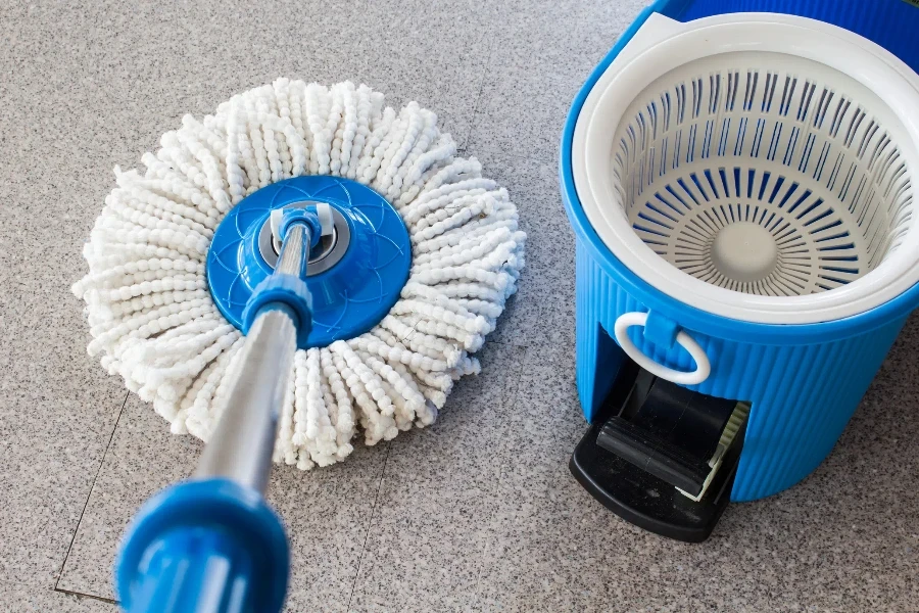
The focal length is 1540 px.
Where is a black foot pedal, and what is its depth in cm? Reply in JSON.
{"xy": [663, 456], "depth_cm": 114.3}
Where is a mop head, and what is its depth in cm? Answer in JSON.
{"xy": [333, 376], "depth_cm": 119.0}
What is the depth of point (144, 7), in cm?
150.1
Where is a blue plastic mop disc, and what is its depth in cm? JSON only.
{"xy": [334, 262], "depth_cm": 121.8}
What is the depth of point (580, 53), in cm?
142.4
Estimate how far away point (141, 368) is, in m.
1.18
